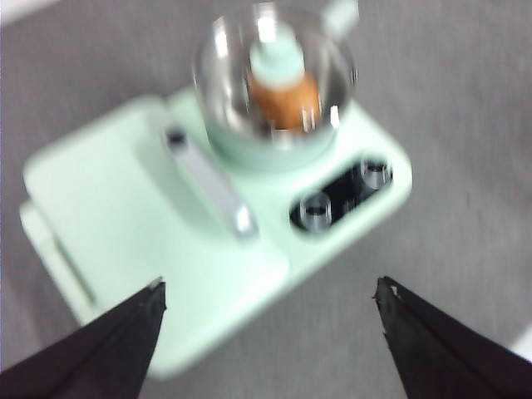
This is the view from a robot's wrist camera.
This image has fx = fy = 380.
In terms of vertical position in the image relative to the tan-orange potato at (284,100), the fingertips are further down.
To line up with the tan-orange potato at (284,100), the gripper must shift right.
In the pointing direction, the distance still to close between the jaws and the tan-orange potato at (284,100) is 0.26m.
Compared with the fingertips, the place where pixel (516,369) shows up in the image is lower.
